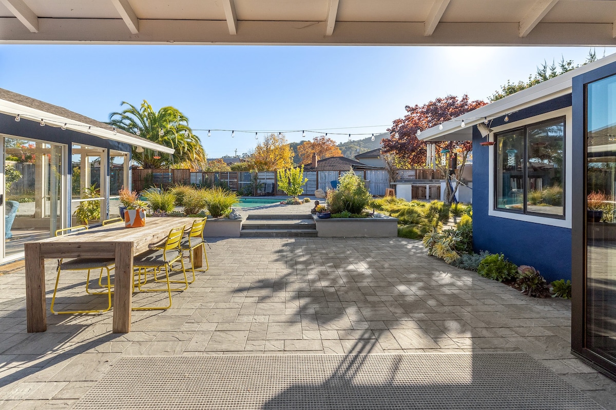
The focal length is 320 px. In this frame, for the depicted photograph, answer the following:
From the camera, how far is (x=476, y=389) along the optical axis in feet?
6.54

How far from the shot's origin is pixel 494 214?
5203 mm

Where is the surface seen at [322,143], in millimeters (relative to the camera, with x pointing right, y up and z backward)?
(1820, 7694, -39719)

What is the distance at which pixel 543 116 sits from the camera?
4.11m

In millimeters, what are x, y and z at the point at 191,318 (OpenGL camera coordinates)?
(-1151, -1115, -3146)

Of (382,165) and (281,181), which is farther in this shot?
(382,165)

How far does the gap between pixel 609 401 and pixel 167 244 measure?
376cm

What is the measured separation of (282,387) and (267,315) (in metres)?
1.21

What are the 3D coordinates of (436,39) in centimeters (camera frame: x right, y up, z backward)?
(87, 111, -215)

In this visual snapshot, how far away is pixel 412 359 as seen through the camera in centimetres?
236

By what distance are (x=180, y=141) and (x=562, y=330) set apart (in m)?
22.9

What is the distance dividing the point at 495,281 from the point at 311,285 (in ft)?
8.49

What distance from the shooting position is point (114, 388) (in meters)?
2.00

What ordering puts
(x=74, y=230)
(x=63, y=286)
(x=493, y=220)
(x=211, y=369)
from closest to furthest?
1. (x=211, y=369)
2. (x=63, y=286)
3. (x=493, y=220)
4. (x=74, y=230)

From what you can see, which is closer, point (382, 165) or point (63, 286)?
point (63, 286)

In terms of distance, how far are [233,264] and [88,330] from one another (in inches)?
103

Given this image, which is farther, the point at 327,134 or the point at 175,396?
the point at 327,134

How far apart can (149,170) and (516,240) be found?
17974 millimetres

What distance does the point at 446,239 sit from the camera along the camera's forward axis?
237 inches

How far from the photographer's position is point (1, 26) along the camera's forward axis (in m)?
1.98

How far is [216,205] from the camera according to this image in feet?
27.8

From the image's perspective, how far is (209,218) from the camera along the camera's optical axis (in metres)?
8.46

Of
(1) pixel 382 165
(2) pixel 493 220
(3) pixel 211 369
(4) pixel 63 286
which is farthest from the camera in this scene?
(1) pixel 382 165
